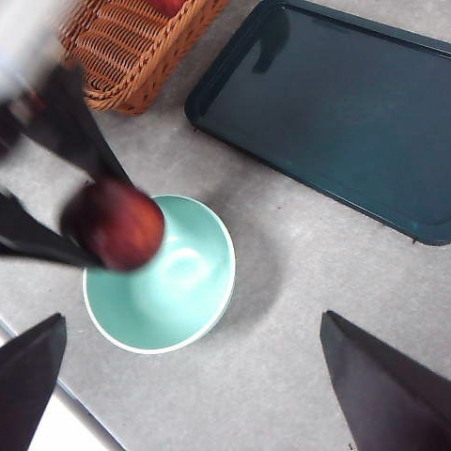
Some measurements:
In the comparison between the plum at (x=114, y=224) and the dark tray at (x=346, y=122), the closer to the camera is the plum.
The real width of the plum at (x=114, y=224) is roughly 5 centimetres.
